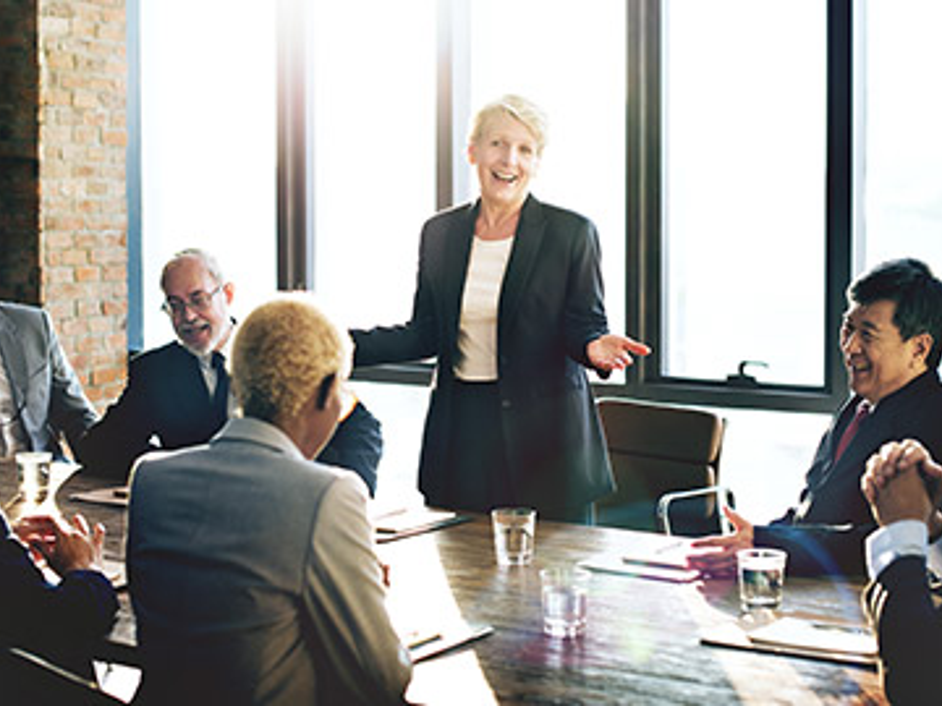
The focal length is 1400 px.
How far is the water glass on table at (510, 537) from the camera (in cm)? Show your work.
Edge pixels: (512, 508), (512, 566)
Real size ≈ 11.9 cm
Size in the image = 566 - 508 = 58 px
Distance from the camera = focal length × real size / size in the image = 1400 × 11.9 / 58 = 287.2 cm
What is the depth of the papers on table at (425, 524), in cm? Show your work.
Edge pixels: (375, 539), (466, 517)
Real size ≈ 22.1 cm
Size in the image = √((466 - 375)² + (539 - 517)²) = 94 px
Distance from the camera = focal length × real size / size in the image = 1400 × 22.1 / 94 = 329.1 cm
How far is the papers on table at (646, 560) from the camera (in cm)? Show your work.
Edge pixels: (579, 564), (686, 564)
Real size ≈ 22.1 cm
Size in the image = 686 - 579 = 107 px
Distance from the camera = focal length × real size / size in the image = 1400 × 22.1 / 107 = 289.2 cm
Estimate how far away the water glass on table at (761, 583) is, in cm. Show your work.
Edge pixels: (761, 548), (761, 607)
Real size ≈ 10.7 cm
Size in the image = 607 - 548 = 59 px
Distance from the camera = focal length × real size / size in the image = 1400 × 10.7 / 59 = 253.9 cm
